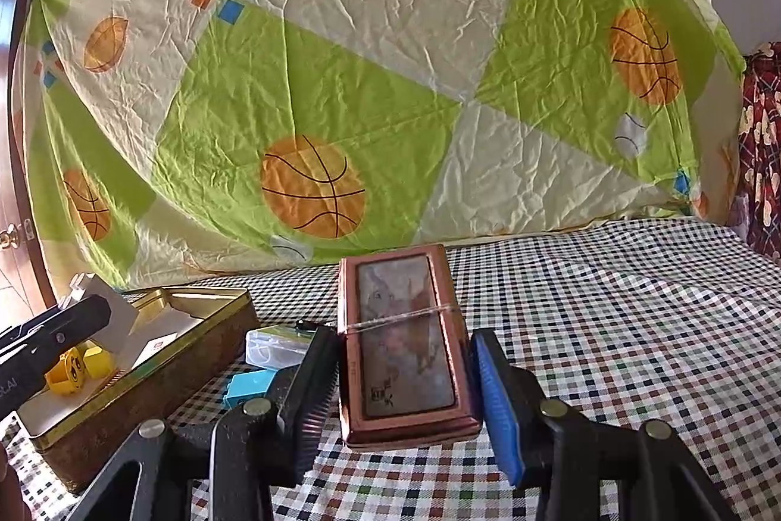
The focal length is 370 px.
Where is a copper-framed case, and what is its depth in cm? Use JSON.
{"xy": [366, 427], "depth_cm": 9.5}
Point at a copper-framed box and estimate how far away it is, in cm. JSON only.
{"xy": [452, 421], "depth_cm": 9.3}
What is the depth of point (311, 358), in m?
0.097
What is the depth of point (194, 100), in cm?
47.5
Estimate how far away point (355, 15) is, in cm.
43.9
